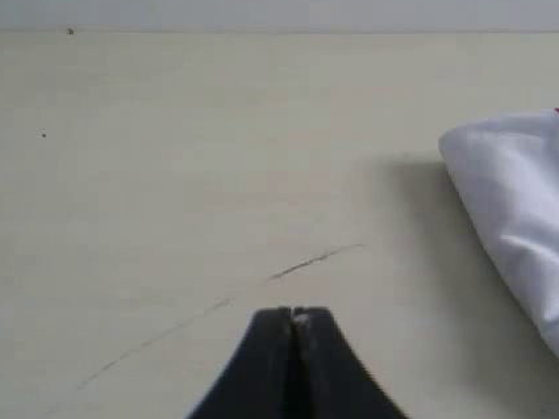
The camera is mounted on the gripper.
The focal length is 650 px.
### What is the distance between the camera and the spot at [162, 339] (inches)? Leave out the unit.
13.8

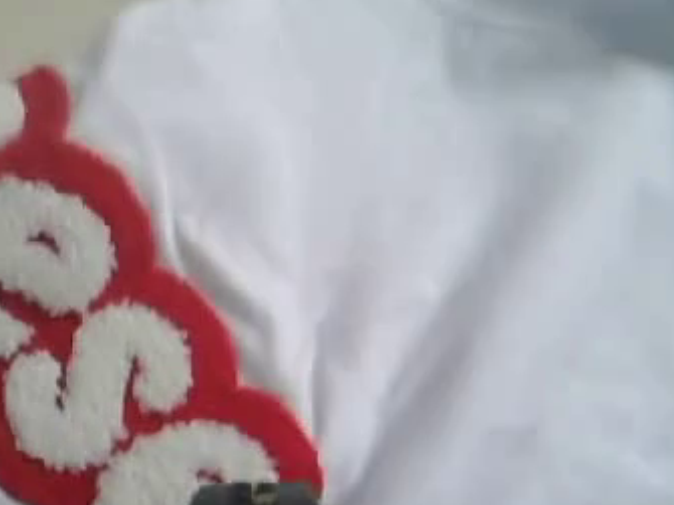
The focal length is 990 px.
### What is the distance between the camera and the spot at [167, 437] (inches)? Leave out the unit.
9.4

